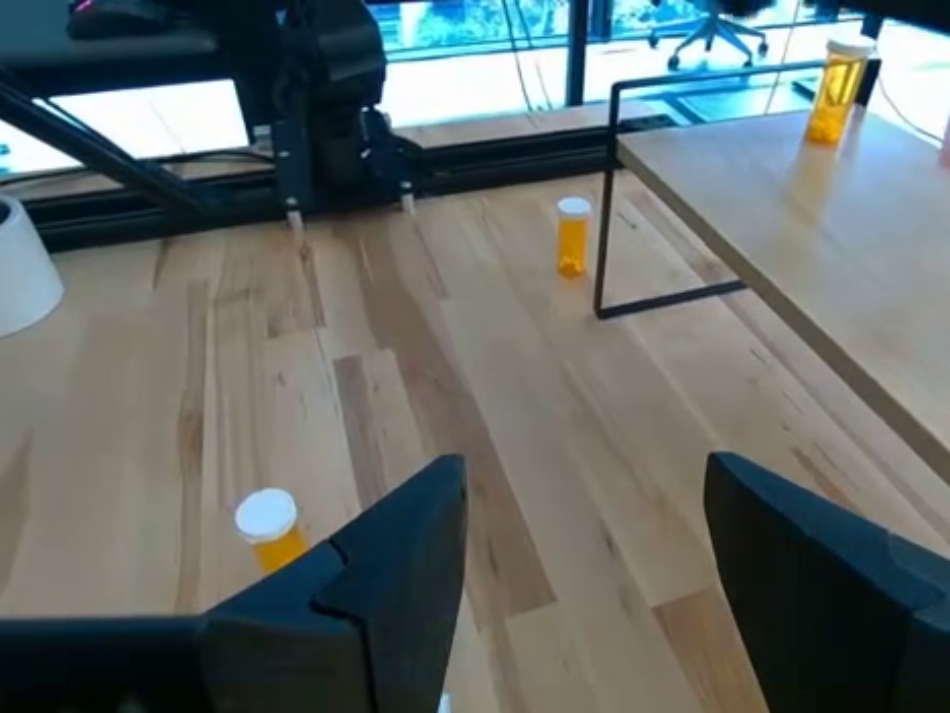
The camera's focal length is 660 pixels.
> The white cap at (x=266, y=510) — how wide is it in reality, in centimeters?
2.7 centimeters
